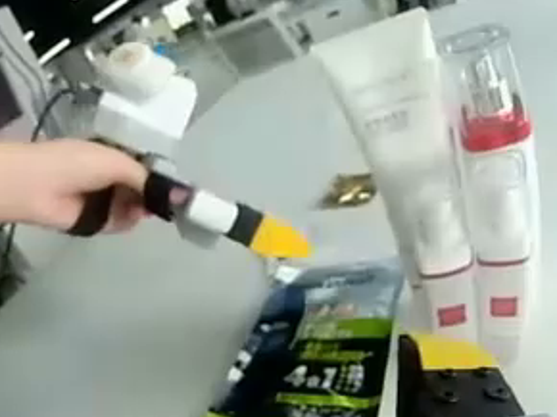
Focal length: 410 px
- between the white tube @ <400, 171> and the red collar @ <496, 129> which is further from camera
= white tube
- does the pack @ <315, 352> exceed 60 centimeters in distance from the camera
Reply YES or NO.
= NO
- Guess how far the spot at pixel <43, 362> is from the lens. (in cm) Digits only.
= 37.9
- Compared with the spot at pixel <214, 8>, is the spot at pixel <446, 91> closer to the camera? Reply YES or NO.
= YES
- How much more distant from the viewpoint is the spot at pixel <267, 181> than the spot at pixel <483, 333> (cm)? Digits only.
= 36.5
